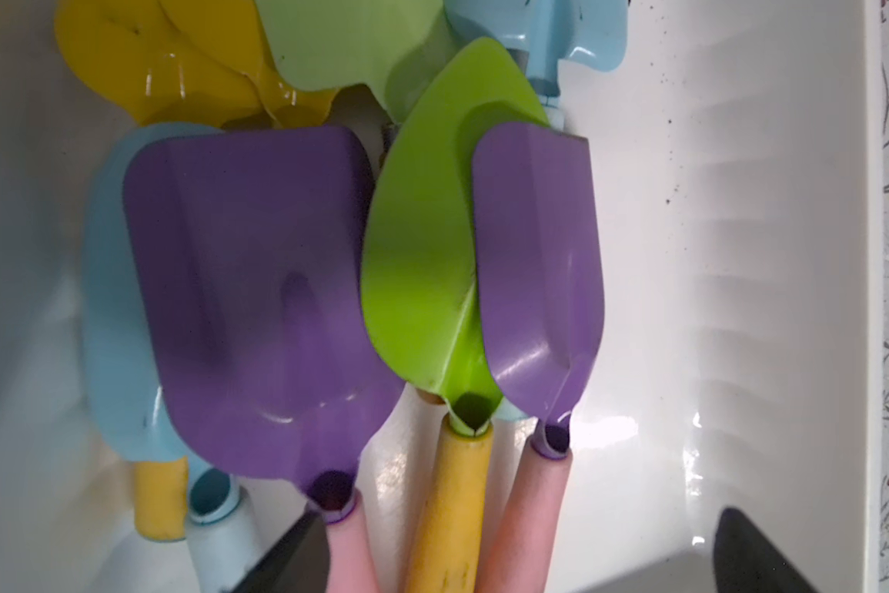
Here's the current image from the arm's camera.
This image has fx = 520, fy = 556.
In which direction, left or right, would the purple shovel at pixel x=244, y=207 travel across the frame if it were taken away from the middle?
left
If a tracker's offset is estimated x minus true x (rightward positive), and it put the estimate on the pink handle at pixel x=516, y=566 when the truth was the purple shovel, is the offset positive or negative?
positive
